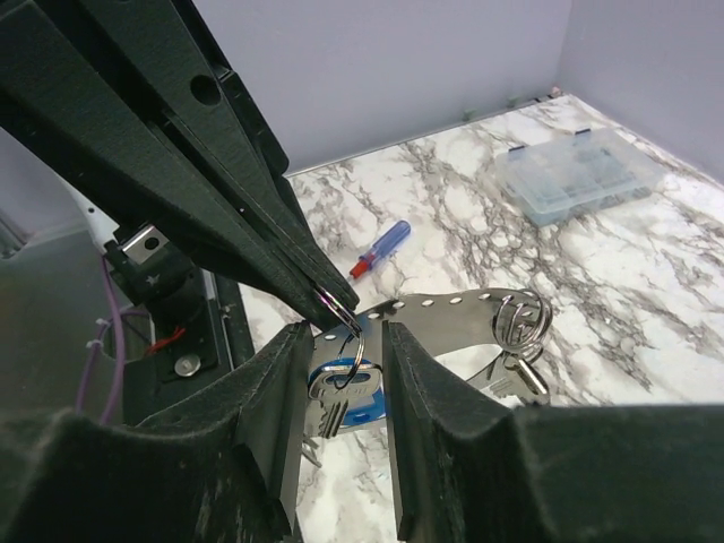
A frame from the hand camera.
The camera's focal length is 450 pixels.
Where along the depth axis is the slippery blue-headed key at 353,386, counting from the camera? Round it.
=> Approximately 16 cm.
